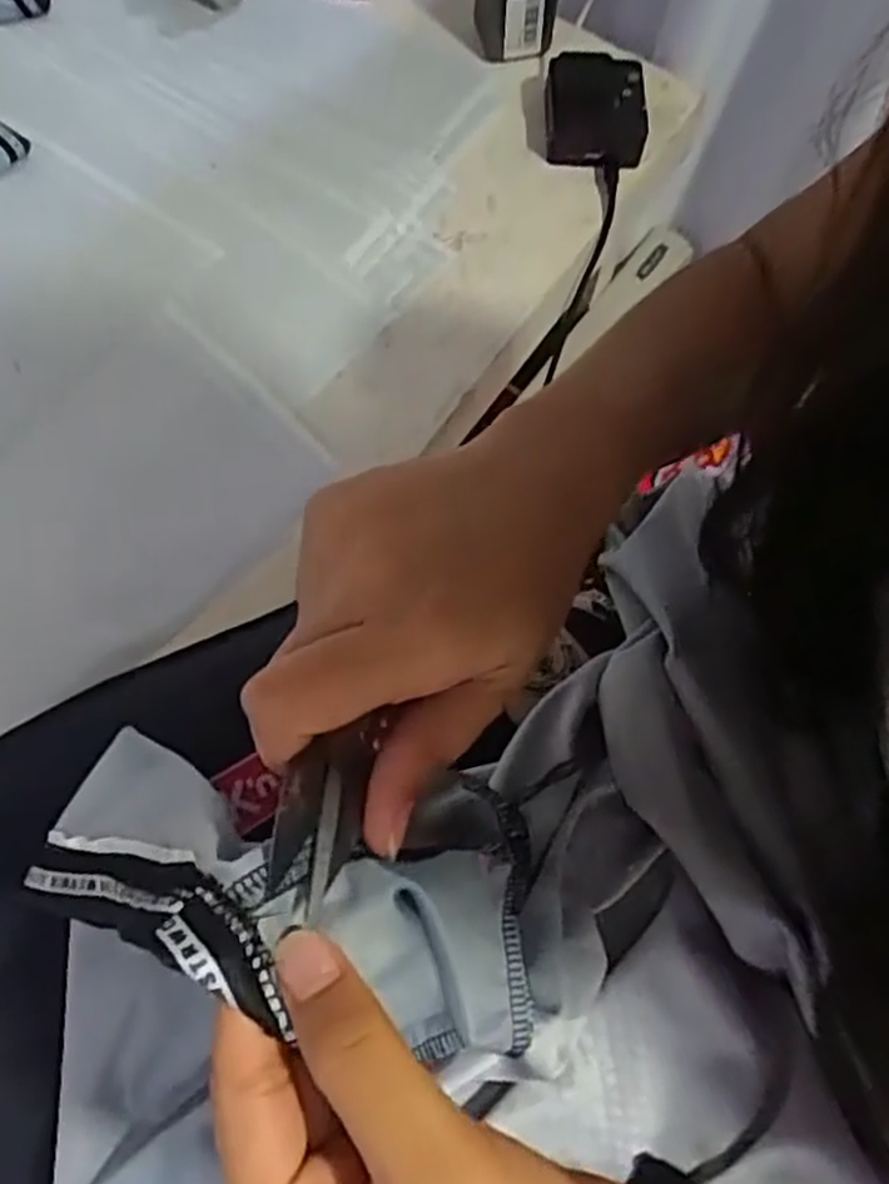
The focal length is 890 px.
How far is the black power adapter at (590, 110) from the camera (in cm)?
66.3
